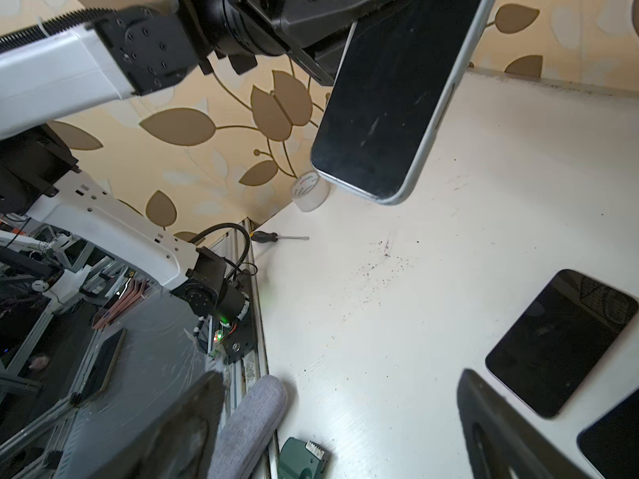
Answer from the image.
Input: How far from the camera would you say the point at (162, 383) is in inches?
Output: I'd say 22.6 inches.
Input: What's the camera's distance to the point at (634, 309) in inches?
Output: About 9.6 inches from the camera.
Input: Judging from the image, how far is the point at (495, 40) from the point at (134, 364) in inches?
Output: I'd say 43.3 inches.
